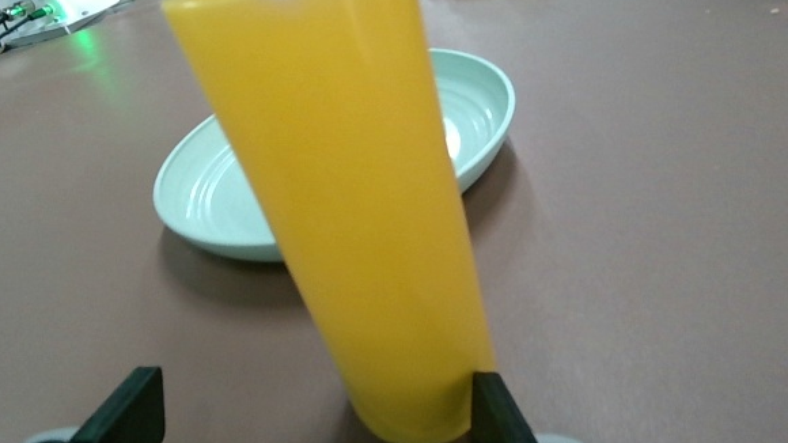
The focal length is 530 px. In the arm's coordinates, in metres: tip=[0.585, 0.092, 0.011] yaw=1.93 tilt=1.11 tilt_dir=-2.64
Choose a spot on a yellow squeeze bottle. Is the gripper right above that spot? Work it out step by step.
Yellow squeeze bottle: at (294, 8)
Going straight down, the gripper lands at: (337, 412)
Gap right in the picture ≈ 0.033 m (measured parallel to the ground, though from here the point appears left of the landing spot)
Gap up in the picture ≈ -0.020 m (measured parallel to the ground, though from here the point appears above the landing spot)
Picture right, in the arm's axes = (cos(yaw), sin(yaw)) = (cos(1.93), sin(1.93)) = (-0.352, 0.936)
Picture up, in the arm's axes = (-sin(yaw), cos(yaw)) = (-0.936, -0.352)
Move = gap right · picture right + gap up · picture up = 0.033 · (-0.352, 0.936) + (-0.020) · (-0.936, -0.352) = (0.007, 0.038) m
New position = tip + move = (0.585, 0.092) + (0.007, 0.038) = (0.592, 0.130) m
Distance to move = √(0.007² + 0.038²) = 0.039 m
Lined up (within 0.02 m)? 0.039 ≥ 0.02, so no
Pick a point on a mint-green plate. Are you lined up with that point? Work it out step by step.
Mint-green plate: at (207, 203)
Going straight down, the gripper lands at: (337, 412)
Gap right in the picture ≈ -0.072 m
Gap up in the picture ≈ 0.132 m
Picture right, in the arm's axes = (cos(yaw), sin(yaw)) = (cos(1.93), sin(1.93)) = (-0.352, 0.936)
Picture up, in the arm's axes = (-sin(yaw), cos(yaw)) = (-0.936, -0.352)
Move = gap right · picture right + gap up · picture up = -0.072 · (-0.352, 0.936) + 0.132 · (-0.936, -0.352) = (-0.098, -0.114) m
New position = tip + move = (0.585, 0.092) + (-0.098, -0.114) = (0.487, -0.022) m
Distance to move = √((-0.098)² + (-0.114)²) = 0.150 m
Lined up (within 0.02 m)? 0.150 ≥ 0.02, so no
